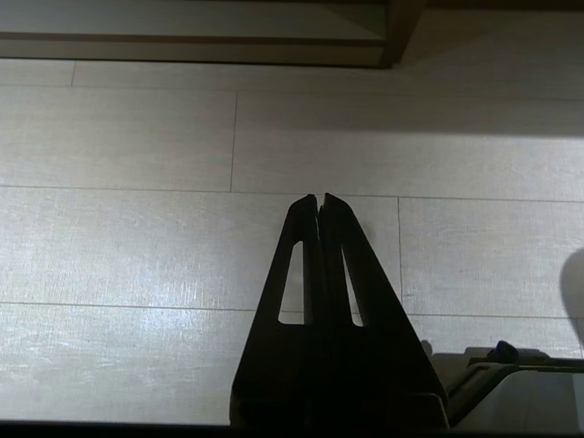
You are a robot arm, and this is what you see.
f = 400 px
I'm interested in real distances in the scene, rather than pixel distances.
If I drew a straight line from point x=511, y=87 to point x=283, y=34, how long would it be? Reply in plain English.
Straight-line distance, point x=511, y=87 to point x=283, y=34: 429 millimetres.
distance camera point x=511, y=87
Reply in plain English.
The depth of point x=511, y=87 is 735 millimetres.
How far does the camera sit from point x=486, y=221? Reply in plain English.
The depth of point x=486, y=221 is 674 millimetres.
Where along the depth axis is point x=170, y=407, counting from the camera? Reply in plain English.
As far as I can tell, point x=170, y=407 is 594 millimetres from the camera.
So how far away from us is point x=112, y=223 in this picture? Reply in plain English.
The depth of point x=112, y=223 is 661 millimetres.
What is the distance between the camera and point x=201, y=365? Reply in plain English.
As far as I can tell, point x=201, y=365 is 609 millimetres from the camera.
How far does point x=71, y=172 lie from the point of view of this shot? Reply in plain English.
The depth at point x=71, y=172 is 681 millimetres.
